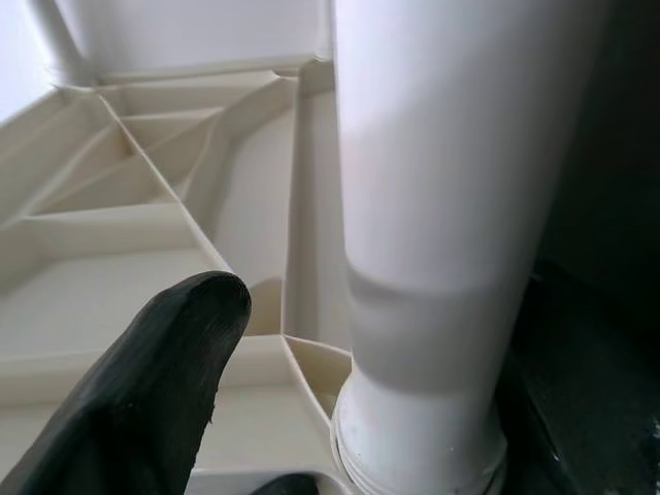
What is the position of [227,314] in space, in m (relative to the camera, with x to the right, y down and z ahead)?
(-0.021, 0.015, 0.087)

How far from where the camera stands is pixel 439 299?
73mm

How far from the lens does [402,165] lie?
61 millimetres

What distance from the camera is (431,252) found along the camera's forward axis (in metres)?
0.066

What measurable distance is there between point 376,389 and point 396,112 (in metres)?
0.061

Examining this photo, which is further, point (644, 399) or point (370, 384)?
point (370, 384)

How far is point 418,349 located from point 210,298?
41mm

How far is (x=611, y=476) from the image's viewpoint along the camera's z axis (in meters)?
0.063

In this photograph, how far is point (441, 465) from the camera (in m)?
0.097

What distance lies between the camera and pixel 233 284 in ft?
0.307

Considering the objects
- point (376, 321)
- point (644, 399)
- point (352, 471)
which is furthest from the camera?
point (352, 471)

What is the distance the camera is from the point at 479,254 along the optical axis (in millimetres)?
69

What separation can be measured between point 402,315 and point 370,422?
0.128 feet

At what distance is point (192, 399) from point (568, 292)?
0.215 feet

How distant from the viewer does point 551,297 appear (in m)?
0.071

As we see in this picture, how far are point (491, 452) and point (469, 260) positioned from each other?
5.7 cm

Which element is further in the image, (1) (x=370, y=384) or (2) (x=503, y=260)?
(1) (x=370, y=384)

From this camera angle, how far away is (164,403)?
0.203 feet

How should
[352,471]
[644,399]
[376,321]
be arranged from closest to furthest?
[644,399], [376,321], [352,471]

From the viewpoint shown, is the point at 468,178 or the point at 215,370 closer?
the point at 468,178

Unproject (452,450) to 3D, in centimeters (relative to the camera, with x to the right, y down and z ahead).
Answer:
(2.8, 4.8, 9.6)

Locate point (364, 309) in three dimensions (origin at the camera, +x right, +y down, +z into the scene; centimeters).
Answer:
(0.6, 1.3, 7.9)
